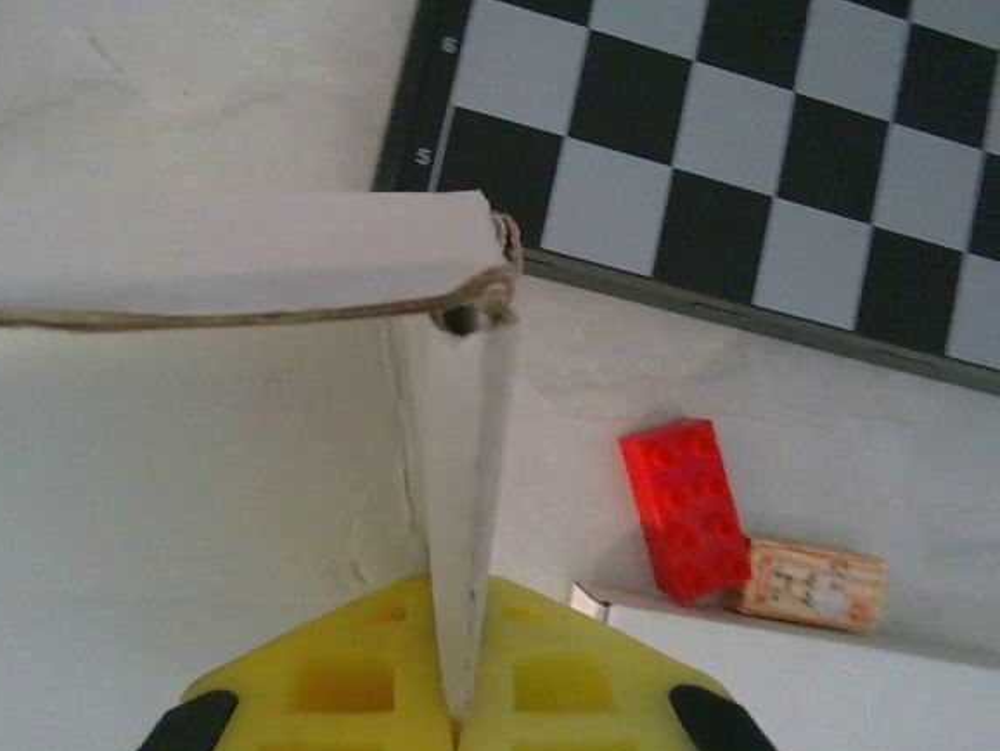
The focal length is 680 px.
Which side of the small wooden block at [801, 584] do I nudge, right or left, so it ends up closer to the middle of the image? right
Rotate the picture 90 degrees clockwise: which edge, top or bottom, is the small wooden block at [801, 584] now closer to? bottom
